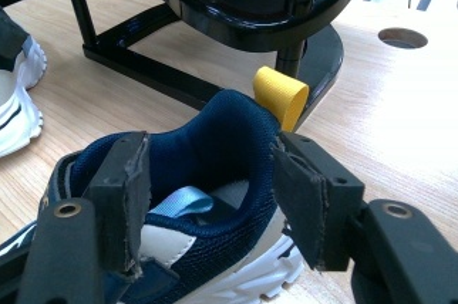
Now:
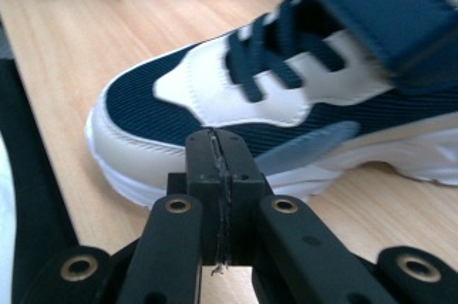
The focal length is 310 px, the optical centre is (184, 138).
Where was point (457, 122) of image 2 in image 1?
[210, 283]
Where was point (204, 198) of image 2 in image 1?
on the gripper
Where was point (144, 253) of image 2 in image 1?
on the gripper
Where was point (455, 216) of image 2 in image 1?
out of view
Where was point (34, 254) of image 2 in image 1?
out of view
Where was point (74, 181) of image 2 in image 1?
out of view
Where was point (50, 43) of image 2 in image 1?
out of view
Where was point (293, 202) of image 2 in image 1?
on the gripper
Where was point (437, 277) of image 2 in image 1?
on the gripper
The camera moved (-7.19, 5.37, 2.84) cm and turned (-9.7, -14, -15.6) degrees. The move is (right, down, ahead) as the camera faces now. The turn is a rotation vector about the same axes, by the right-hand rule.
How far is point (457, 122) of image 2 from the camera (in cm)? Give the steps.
In image 1: (210, 283)
Lens distortion: small
Corrected for the turn = (210, 283) rotated by (9.7, 14, 15.6) degrees = (252, 239)
Shift in x = 252 - 457 = -205 px
Pixels from centre = 252 - 184 = 68 px
Depth = (focal length · move right - pixels from centre · move ahead) / shift = (310 · (-7.19) - 68 · 2.84) / (-205) = (-2228.9 - 193.12) / (-205) = -2422.02 / (-205) = 11.8 cm
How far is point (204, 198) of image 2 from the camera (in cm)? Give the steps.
In image 1: it moves with the camera, so can't triangulate
Depth by eye ≈ 7.8 cm
